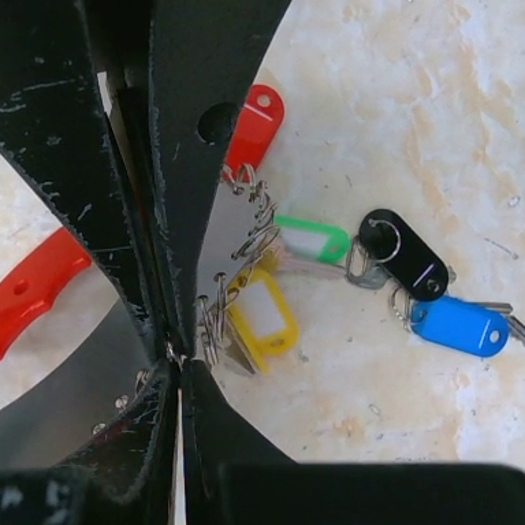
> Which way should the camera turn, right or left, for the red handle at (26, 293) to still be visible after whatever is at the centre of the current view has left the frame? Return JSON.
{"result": "left"}
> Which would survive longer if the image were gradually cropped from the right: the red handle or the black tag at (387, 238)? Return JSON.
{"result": "the red handle"}
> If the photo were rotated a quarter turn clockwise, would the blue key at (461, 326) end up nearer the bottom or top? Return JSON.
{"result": "bottom"}
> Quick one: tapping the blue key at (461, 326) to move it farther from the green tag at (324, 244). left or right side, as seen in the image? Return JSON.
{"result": "left"}
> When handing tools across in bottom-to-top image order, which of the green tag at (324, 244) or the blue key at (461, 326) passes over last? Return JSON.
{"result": "the green tag"}
